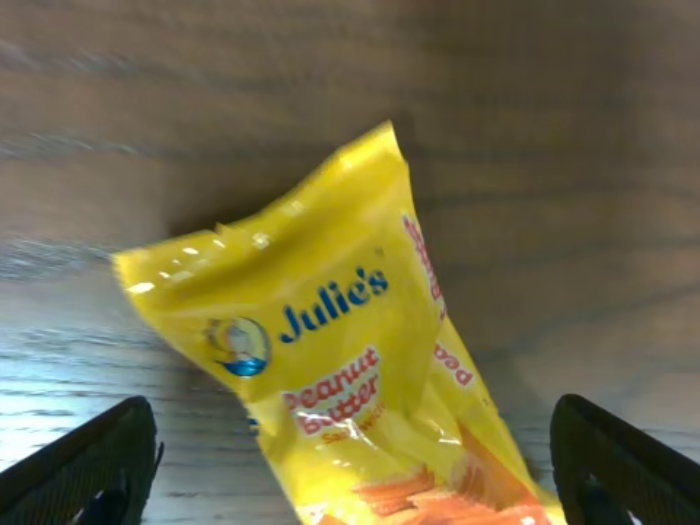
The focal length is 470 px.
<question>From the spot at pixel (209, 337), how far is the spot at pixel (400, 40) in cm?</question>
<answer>8.5</answer>
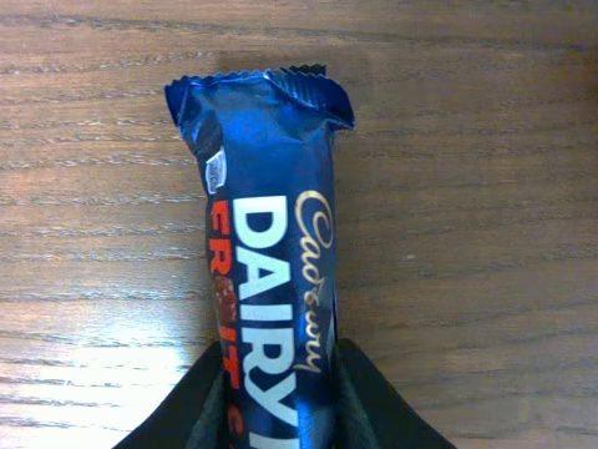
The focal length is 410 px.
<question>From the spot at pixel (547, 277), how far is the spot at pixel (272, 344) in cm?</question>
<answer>7.0</answer>
